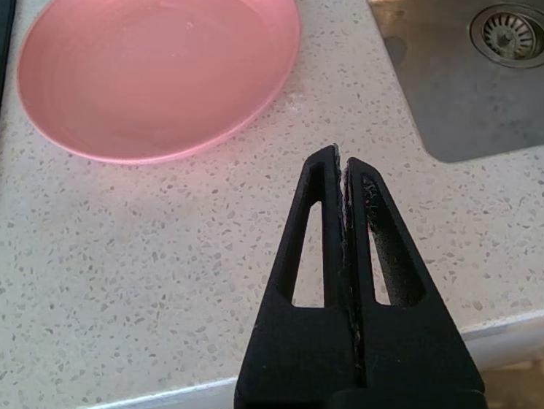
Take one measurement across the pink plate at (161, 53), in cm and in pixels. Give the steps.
Real size: about 19.9 cm
Endpoints: (24, 108), (293, 1)
Size in the image = sqrt((293 - 24)^2 + (108 - 1)^2) = 289 px
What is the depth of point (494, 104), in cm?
57.8
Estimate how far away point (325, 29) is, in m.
0.357
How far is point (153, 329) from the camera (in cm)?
26.1
